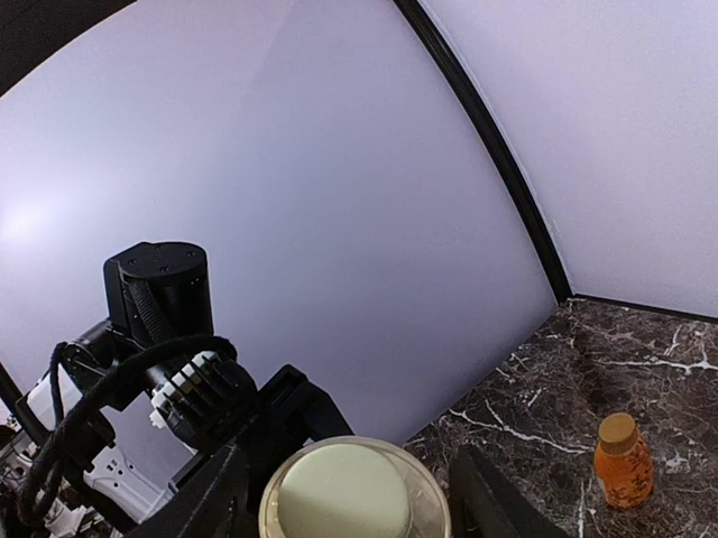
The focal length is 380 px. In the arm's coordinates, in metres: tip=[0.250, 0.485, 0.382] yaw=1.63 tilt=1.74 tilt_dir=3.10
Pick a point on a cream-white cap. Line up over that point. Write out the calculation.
Cream-white cap: at (342, 493)
Going straight down, the gripper lands: below the picture
Offset right in the picture ≈ 0.003 m
Offset up in the picture ≈ -0.018 m (measured in the arm's xy plane; from this camera angle, the point appears above the landing spot)
Picture right, in the arm's axes = (cos(yaw), sin(yaw)) = (cos(1.63), sin(1.63)) = (-0.059, 0.998)
Picture up, in the arm's axes = (-sin(yaw), cos(yaw)) = (-0.998, -0.059)
Move = offset right × picture right + offset up × picture up = 0.003 × (-0.059, 0.998) + (-0.018) × (-0.998, -0.059) = (0.018, 0.004) m
Goal = tip + move = (0.250, 0.485) + (0.018, 0.004) = (0.268, 0.489) m
Length of the move = √(0.018² + 0.004²) = 0.018 m
Already lined up (within 0.02 m)? 0.018 < 0.02, so yes
